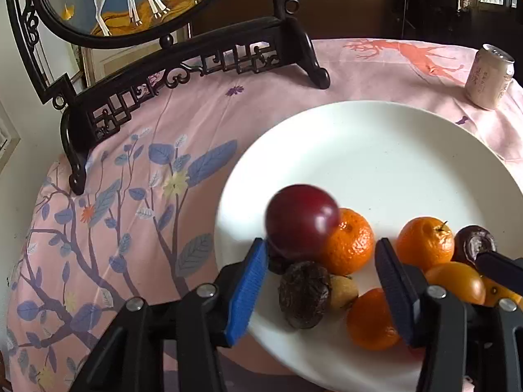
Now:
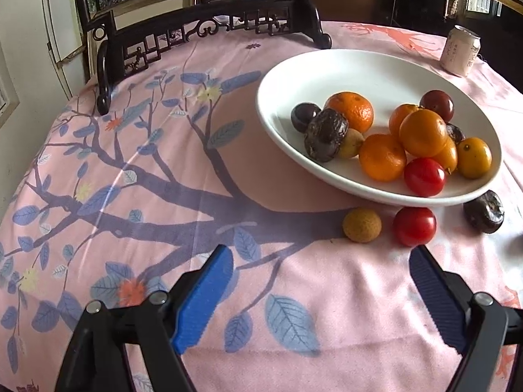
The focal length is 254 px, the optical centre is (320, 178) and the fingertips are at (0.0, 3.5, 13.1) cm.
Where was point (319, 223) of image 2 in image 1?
[299, 386]
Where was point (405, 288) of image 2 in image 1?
out of view
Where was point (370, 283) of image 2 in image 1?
out of view
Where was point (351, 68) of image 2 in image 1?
[352, 131]
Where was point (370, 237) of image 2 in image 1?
out of view
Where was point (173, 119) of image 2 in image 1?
[139, 221]
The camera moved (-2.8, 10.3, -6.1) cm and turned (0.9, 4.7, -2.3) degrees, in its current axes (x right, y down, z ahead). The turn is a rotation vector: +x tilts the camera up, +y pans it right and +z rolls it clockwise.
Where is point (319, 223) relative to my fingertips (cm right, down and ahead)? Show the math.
Match in image 1: (299, 386)
Lens distortion: too large to triangulate
Depth by eye: about 18.0 cm
Right of the camera = (x - centre x) * depth / focal length = (319 - 320) * 18.0 / 254 = -0.1 cm
Down from the camera = (y - centre y) * depth / focal length = (223 - 178) * 18.0 / 254 = 3.2 cm
Offset = (right, down, depth) - fingertips = (-0.1, 3.2, 18.0) - (0.0, 3.5, 13.1) = (-0.1, -0.3, 4.9) cm
Between the fingers? no
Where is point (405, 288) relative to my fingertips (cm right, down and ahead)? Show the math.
Match in image 1: out of view, so can't triangulate
Depth by eye: about 15.3 cm
Right of the camera: about 5.7 cm
Down from the camera: about 7.4 cm
Offset = (right, down, depth) - fingertips = (5.7, 7.4, 15.3) - (0.0, 3.5, 13.1) = (5.7, 3.9, 2.2) cm
Between the fingers? no
